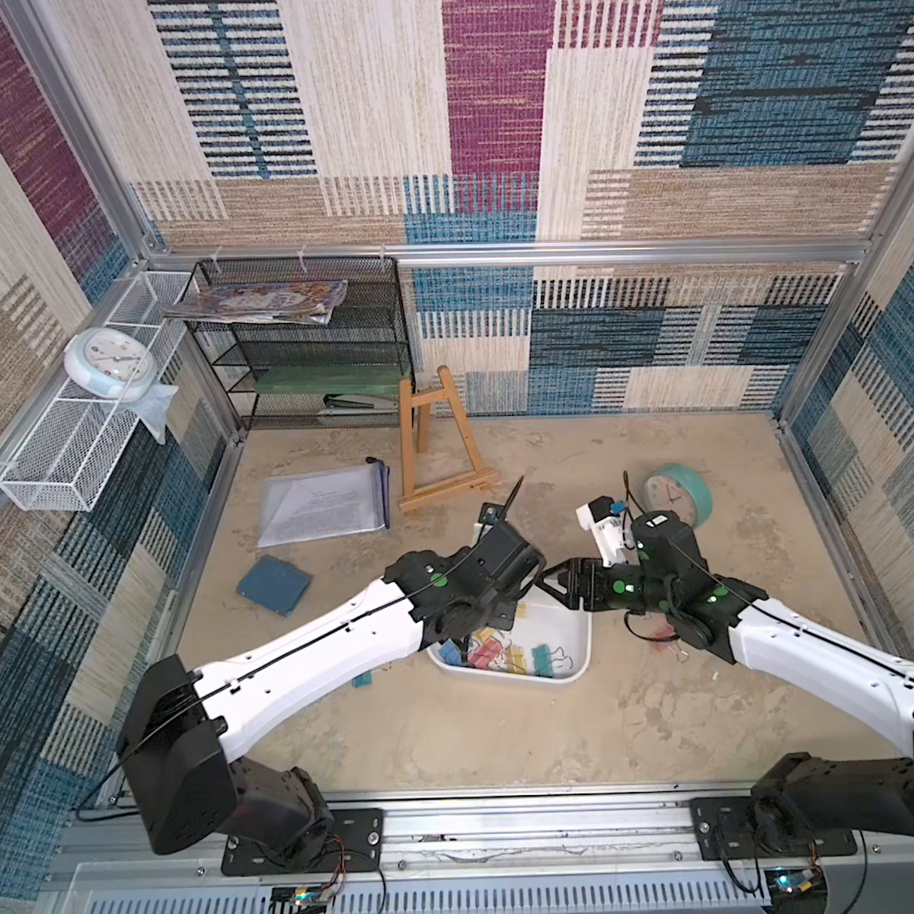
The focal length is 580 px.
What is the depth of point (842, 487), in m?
1.085
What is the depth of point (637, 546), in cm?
66.4
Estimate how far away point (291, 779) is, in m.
0.638
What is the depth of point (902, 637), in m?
0.940
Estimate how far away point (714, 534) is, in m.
1.033
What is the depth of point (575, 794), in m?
0.808
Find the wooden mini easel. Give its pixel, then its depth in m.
(440, 457), 1.169 m
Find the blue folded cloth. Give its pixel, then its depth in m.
(271, 579), 0.978 m
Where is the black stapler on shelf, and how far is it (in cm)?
(333, 399), 112.1 cm
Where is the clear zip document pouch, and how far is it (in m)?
(298, 508), 1.081 m
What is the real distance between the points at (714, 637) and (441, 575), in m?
0.300
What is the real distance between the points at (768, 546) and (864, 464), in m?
0.223
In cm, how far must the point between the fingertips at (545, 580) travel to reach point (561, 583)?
3.0
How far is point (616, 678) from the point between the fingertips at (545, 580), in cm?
21.0
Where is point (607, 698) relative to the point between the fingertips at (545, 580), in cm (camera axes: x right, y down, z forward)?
9.8, 18.7, 5.3
